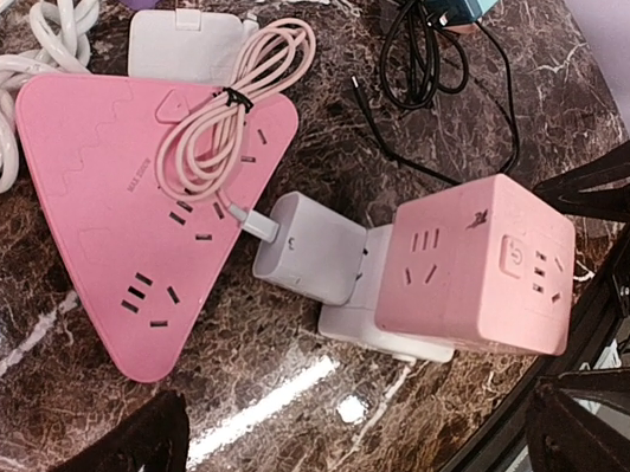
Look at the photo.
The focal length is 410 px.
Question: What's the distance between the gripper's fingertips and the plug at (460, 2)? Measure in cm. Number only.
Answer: 25.7

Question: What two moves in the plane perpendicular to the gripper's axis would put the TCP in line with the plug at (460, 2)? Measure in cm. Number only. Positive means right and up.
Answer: (7.0, 11.1)

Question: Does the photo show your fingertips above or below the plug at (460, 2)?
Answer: below

